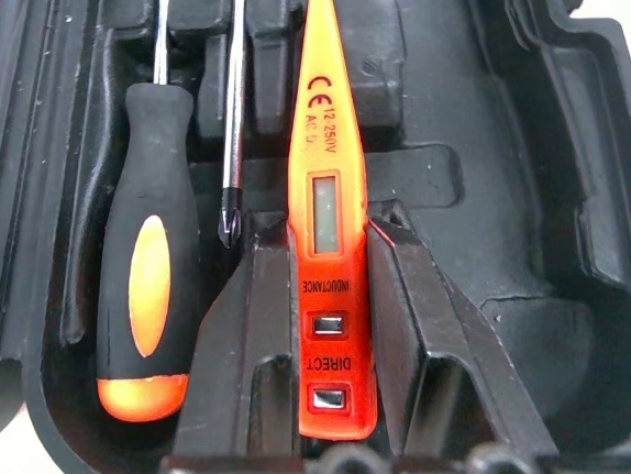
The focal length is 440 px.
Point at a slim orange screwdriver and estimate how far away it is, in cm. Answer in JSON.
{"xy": [324, 210], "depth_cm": 9.0}
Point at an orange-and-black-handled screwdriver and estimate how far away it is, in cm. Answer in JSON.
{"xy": [146, 275], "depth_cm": 9.5}
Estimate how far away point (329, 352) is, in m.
0.086
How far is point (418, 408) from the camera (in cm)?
6.4
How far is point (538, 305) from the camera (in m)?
0.108
